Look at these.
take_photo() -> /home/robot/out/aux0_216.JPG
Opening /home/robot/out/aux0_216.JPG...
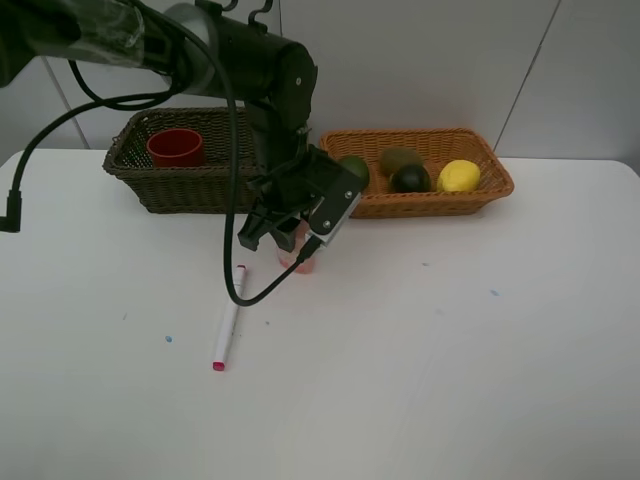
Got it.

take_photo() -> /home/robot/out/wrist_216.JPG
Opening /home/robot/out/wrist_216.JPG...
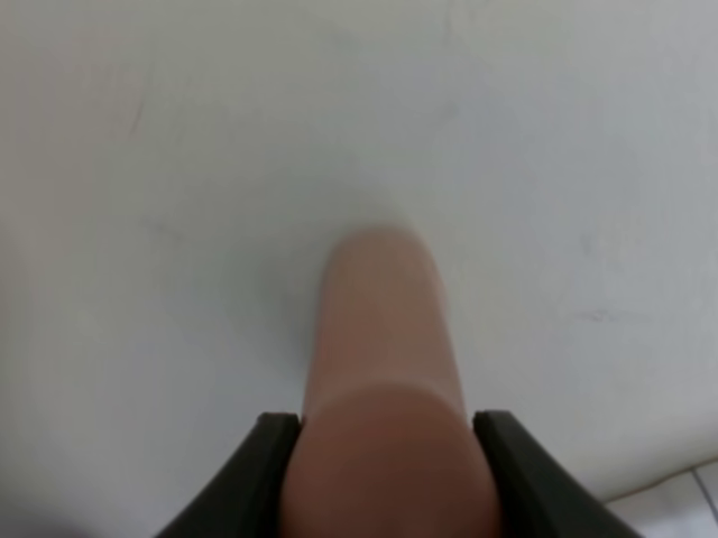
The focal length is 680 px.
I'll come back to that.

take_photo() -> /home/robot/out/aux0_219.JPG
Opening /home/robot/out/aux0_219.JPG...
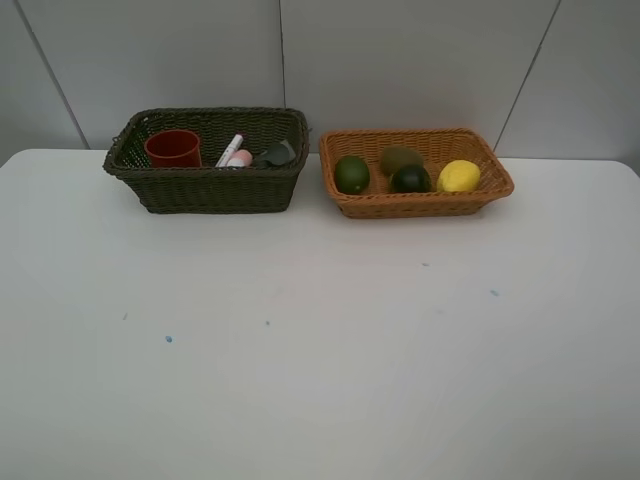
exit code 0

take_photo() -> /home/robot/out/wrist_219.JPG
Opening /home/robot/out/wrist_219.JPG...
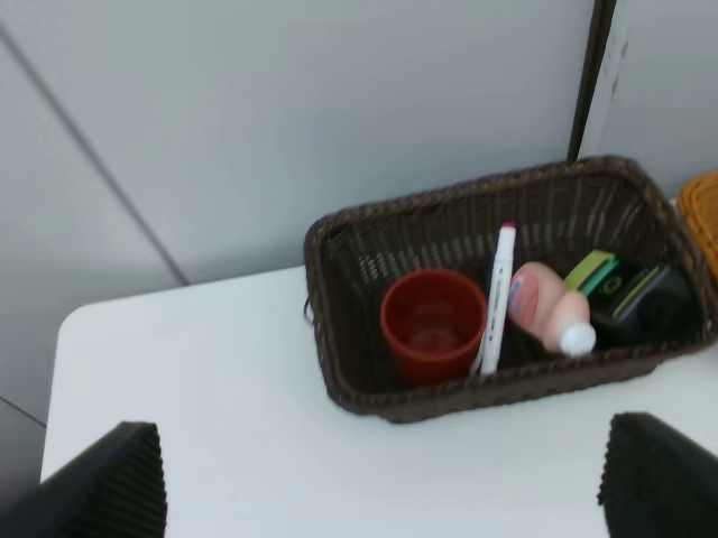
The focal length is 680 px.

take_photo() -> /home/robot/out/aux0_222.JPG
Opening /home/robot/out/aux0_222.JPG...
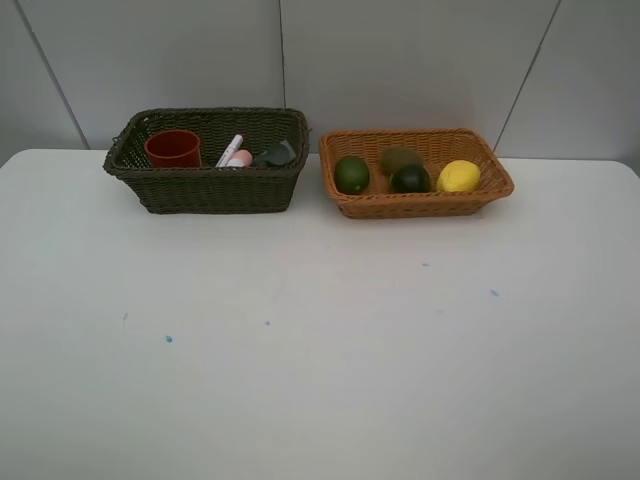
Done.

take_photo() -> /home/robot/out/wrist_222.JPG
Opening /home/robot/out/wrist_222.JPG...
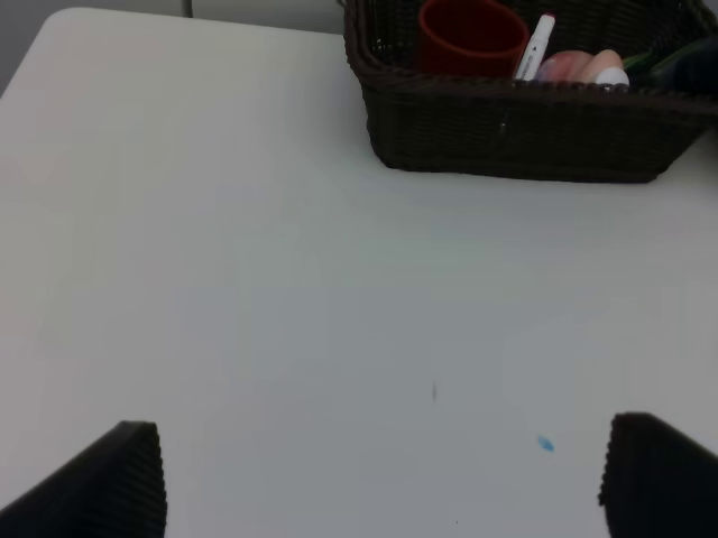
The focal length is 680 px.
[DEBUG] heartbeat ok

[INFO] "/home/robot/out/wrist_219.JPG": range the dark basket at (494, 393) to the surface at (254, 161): 11.0 inches
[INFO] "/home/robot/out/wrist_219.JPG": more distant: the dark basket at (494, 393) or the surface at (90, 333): the surface at (90, 333)
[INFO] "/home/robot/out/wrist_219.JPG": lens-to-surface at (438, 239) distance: 25.1 inches
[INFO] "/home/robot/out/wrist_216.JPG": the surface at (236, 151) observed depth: 6.4 inches
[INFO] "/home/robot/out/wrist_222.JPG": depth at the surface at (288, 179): 21.1 inches
